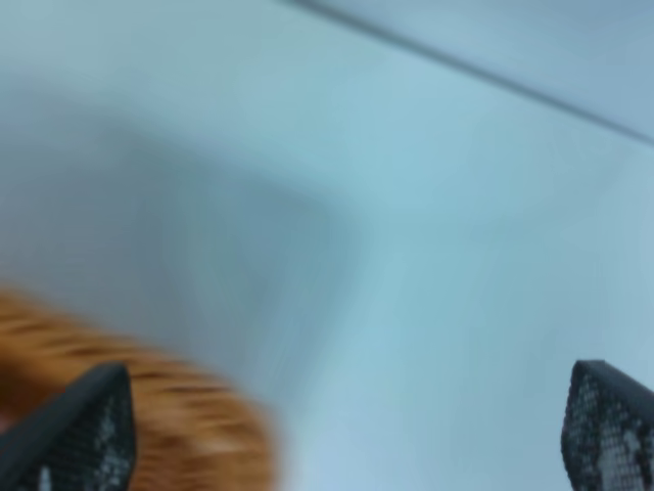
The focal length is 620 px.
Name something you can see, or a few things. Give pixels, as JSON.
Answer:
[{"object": "basket", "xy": [154, 410]}]

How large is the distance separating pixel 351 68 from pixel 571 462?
26.0 centimetres

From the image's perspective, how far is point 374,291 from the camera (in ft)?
1.06

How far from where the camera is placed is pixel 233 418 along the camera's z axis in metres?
0.25

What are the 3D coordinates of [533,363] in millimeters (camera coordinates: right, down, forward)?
(103, 59, 315)

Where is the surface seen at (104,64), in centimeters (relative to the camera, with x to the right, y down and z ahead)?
(-12.1, -9.8, 33.9)

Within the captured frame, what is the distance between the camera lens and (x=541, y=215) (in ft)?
1.06

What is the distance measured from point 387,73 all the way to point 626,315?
175 millimetres

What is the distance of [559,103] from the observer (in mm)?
330

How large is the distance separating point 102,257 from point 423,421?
0.611ft

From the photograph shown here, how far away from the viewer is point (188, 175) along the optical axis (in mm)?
332

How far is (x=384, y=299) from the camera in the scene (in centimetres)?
32.2

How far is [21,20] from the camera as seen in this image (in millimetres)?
343

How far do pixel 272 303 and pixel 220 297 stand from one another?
27 millimetres

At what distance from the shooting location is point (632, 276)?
318 millimetres
